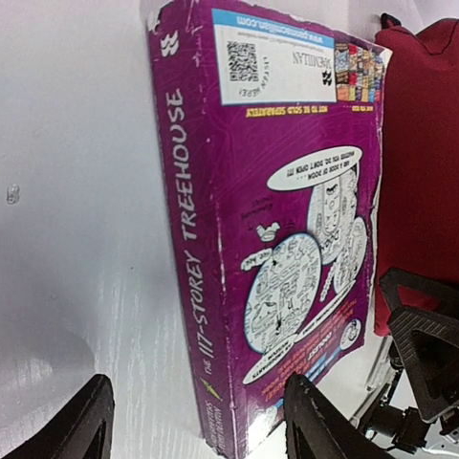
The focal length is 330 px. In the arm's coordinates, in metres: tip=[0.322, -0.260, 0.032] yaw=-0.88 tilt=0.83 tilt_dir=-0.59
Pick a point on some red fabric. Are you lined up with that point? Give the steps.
Red fabric: pixel (446, 212)
Going straight down, the gripper lands at: (153, 355)
Offset right in the image: about 0.196 m
Offset up in the image: about 0.036 m
Image right, in the arm's axes = (cos(yaw), sin(yaw)) = (cos(-0.88), sin(-0.88)) = (0.637, -0.771)
Image up, in the arm's axes = (-sin(yaw), cos(yaw)) = (0.771, 0.637)
Move = offset right * image right + offset up * image up = 0.196 * (0.637, -0.771) + 0.036 * (0.771, 0.637) = (0.153, -0.128) m
New position = tip + move = (0.322, -0.260) + (0.153, -0.128) = (0.475, -0.388) m
Distance to move = sqrt(0.153^2 + (-0.128)^2) = 0.199 m
Lined up (within 0.02 m)? 0.199 >= 0.02, so no
